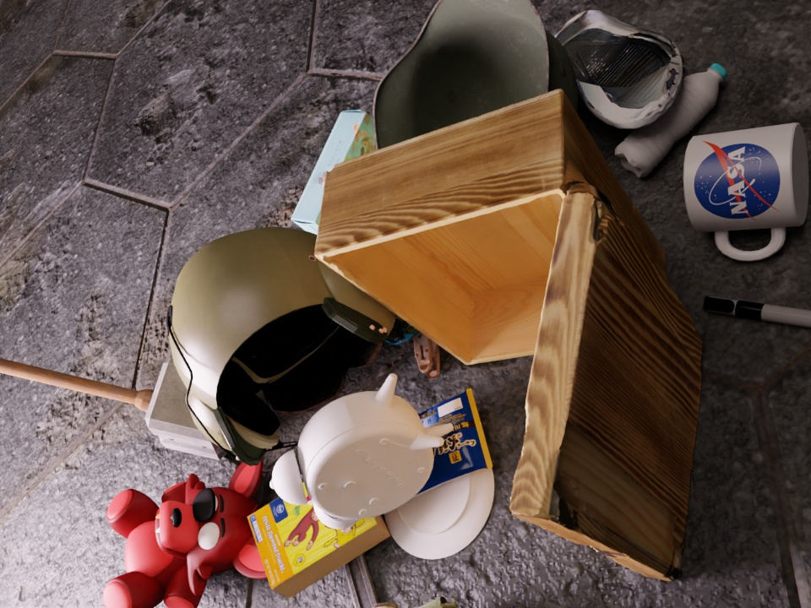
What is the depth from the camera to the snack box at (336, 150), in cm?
104.0
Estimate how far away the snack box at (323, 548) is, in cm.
82.7
